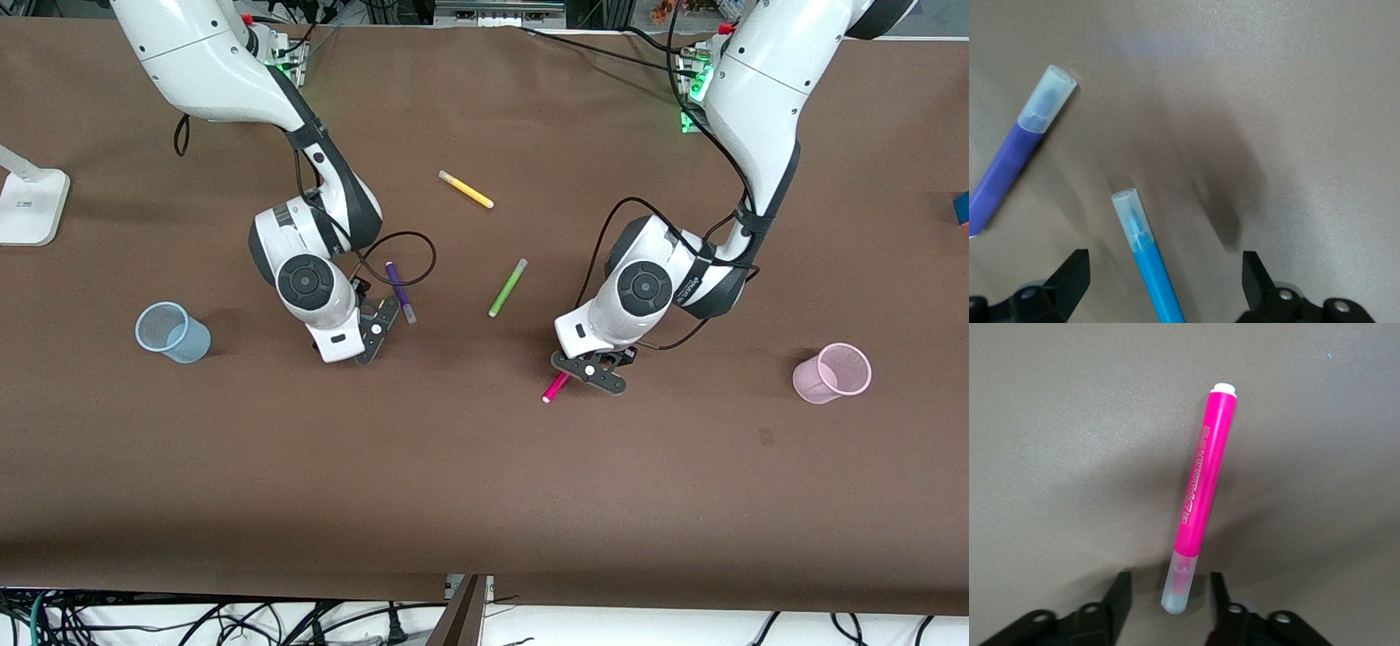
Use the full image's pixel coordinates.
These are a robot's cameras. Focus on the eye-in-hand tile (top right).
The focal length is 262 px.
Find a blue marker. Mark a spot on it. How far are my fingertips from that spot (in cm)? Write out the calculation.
Where the fingertips would meet: at (1169, 257), depth: about 16.4 cm
Blue marker: at (1151, 270), depth: about 16.1 cm
Ahead = object depth - fingertip depth = 16.1 - 16.4 = -0.3 cm
Right of the fingertips: about -1.1 cm
Down from the fingertips: about 0.7 cm
Total distance = sqrt(ahead^2 + right^2 + down^2) = sqrt((-0.3)^2 + (-1.1)^2 + 0.7^2) = 1.3 cm
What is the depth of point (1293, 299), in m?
0.101
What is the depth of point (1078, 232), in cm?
17.0
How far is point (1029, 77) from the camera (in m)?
0.145
